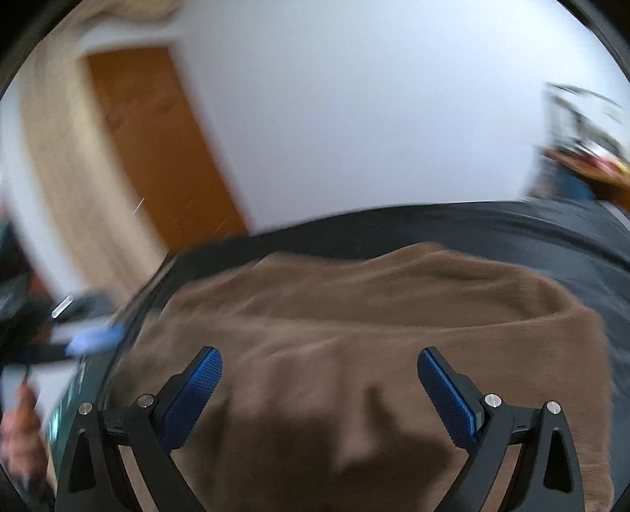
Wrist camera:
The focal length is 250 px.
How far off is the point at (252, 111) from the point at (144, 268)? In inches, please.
Looks like 45.8 inches.

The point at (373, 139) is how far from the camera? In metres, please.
It's 1.346 metres away.

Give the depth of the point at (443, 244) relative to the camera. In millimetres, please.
Roughly 298 millimetres from the viewpoint.

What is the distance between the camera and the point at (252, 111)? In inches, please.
The depth is 55.2 inches.

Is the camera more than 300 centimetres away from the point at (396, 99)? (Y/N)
N

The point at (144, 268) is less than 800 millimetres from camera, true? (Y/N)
N

